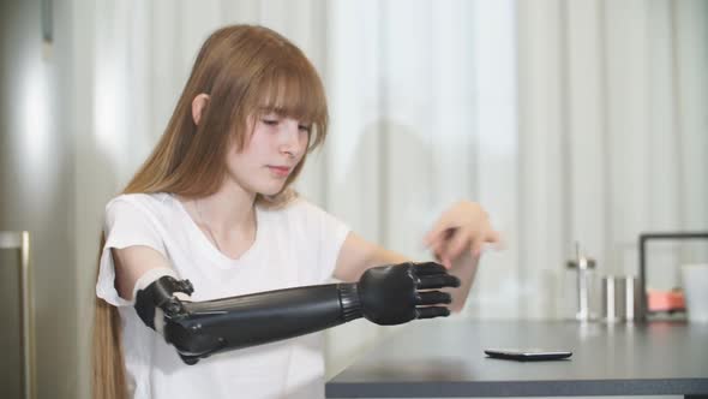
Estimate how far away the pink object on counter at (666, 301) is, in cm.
238.5
